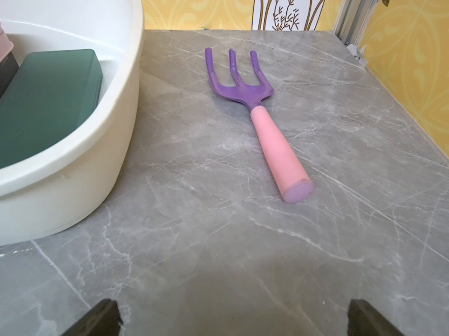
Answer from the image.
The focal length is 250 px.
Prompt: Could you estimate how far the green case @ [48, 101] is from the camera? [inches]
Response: 9 inches

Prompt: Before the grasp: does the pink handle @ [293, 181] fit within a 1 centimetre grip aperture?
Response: no

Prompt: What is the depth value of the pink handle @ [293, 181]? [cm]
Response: 19 centimetres

